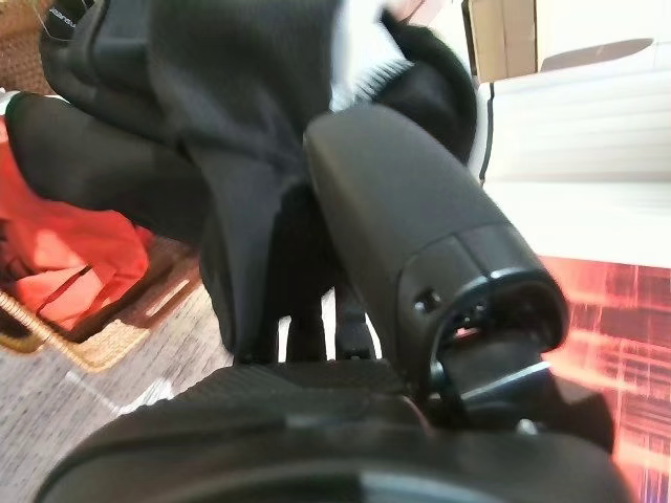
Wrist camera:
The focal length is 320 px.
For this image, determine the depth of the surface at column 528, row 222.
Around 2473 millimetres
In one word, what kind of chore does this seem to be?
Laundry
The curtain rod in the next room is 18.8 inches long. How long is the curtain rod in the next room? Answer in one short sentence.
The curtain rod is 18.8 inches long.
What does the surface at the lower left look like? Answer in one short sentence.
It is a greyish surface with a wood-like grain.
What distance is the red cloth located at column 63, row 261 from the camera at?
Around 409 millimetres
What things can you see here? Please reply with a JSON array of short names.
["black garment", "black gripper", "woven basket", "red cloth in the basket", "red patterned surface", "white surface"]
